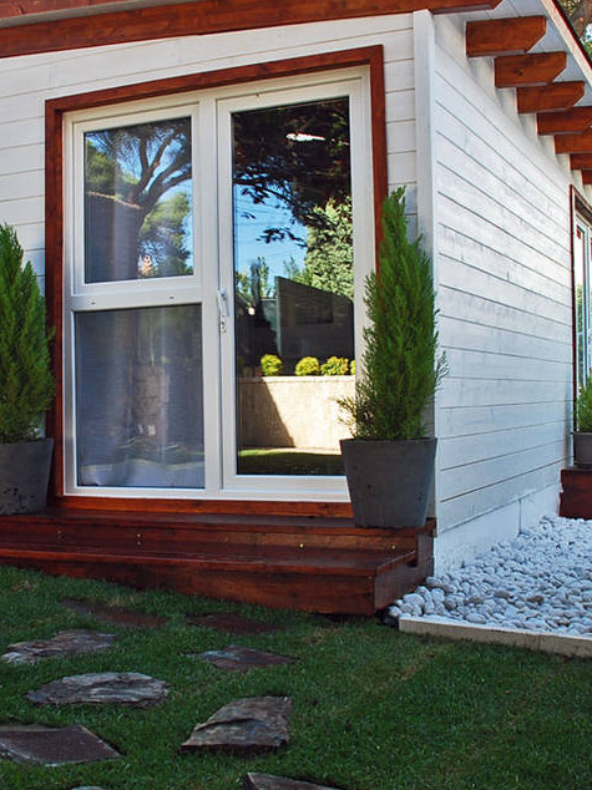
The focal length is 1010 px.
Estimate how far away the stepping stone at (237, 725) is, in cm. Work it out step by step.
Opposite edges: (182, 742), (288, 742)
Actual size ≈ 28.1 cm
Apparent size = 288 - 182 = 106 px
Distance from the camera = focal length * actual size / apparent size = 1010 * 28.1 / 106 = 267.7 cm
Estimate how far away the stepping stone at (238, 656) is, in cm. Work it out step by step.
Opposite edges: (195, 655), (293, 662)
Actual size ≈ 32.3 cm
Apparent size = sqrt((293 - 195)^2 + (662 - 655)^2) = 98 px
Distance from the camera = focal length * actual size / apparent size = 1010 * 32.3 / 98 = 332.9 cm
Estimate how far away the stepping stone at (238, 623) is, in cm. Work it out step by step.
Opposite edges: (189, 617), (276, 630)
Actual size ≈ 33.1 cm
Apparent size = sqrt((276 - 189)^2 + (630 - 617)^2) = 88 px
Distance from the camera = focal length * actual size / apparent size = 1010 * 33.1 / 88 = 379.9 cm
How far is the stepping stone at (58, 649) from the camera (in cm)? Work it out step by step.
Opposite edges: (2, 655), (115, 636)
Actual size ≈ 38.6 cm
Apparent size = sqrt((115 - 2)^2 + (655 - 636)^2) = 115 px
Distance from the camera = focal length * actual size / apparent size = 1010 * 38.6 / 115 = 339.0 cm
